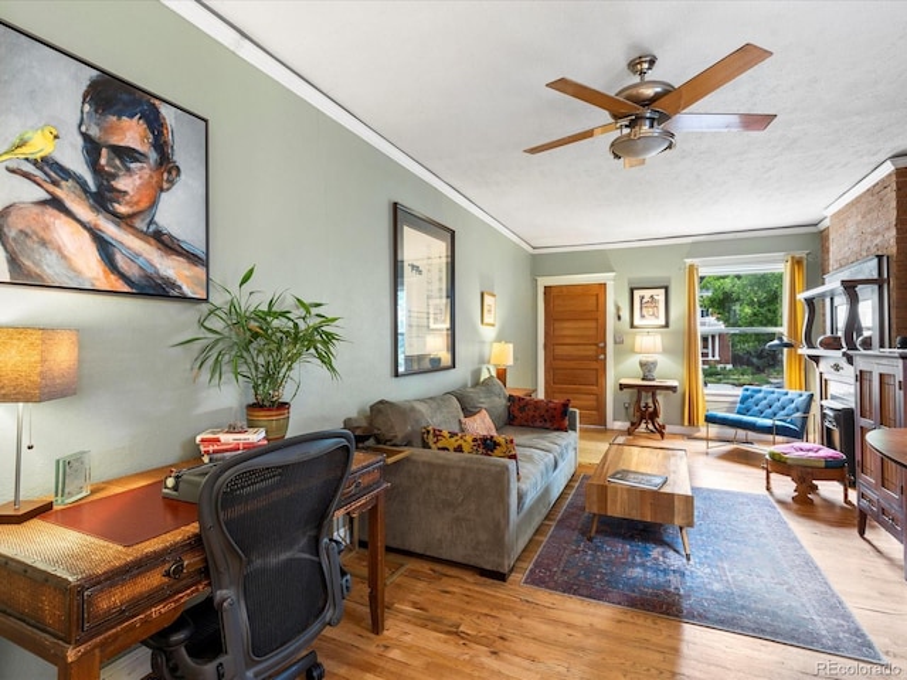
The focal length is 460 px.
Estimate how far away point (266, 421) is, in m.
1.944
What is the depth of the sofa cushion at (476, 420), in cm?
352.1
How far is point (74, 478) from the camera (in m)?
1.333
